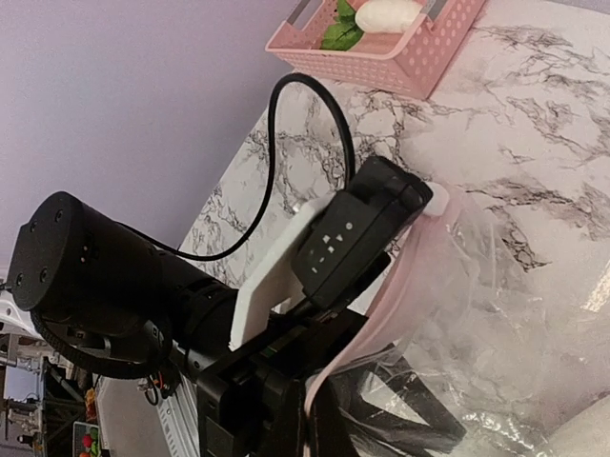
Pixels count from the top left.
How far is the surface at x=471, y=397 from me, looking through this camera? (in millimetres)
205

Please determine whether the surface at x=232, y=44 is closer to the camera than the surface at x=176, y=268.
No.

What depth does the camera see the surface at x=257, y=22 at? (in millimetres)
557

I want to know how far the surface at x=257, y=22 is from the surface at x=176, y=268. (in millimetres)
567

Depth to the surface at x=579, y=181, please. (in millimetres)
193

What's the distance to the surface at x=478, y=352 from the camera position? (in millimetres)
215

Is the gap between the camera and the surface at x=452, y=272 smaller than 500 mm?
Yes.

